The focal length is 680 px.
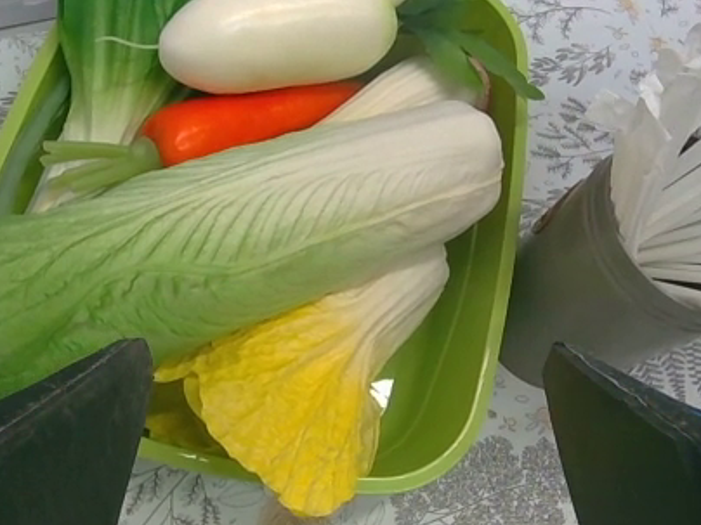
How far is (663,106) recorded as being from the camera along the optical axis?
289 mm

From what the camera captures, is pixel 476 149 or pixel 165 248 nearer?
pixel 165 248

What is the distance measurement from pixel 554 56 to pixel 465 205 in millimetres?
298

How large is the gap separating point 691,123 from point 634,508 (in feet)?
0.81

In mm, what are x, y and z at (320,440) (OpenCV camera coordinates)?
(-13, 76, 287)

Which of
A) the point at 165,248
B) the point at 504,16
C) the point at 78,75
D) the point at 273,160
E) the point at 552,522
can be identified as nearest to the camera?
the point at 165,248

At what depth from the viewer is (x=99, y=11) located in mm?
349

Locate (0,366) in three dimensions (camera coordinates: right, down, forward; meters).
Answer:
(-0.129, 0.038, 0.249)

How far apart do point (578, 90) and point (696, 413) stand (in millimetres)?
505

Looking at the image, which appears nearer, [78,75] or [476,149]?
[476,149]

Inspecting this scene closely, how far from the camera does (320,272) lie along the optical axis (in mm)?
306

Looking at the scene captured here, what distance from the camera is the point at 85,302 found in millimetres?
258

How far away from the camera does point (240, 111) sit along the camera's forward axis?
0.36 metres

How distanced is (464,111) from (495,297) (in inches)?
4.15

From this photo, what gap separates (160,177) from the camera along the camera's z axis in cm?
28.3

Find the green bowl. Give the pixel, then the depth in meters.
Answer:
[481, 357], 0.365 meters

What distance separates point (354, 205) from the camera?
0.30 m

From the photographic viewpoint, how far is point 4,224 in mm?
269
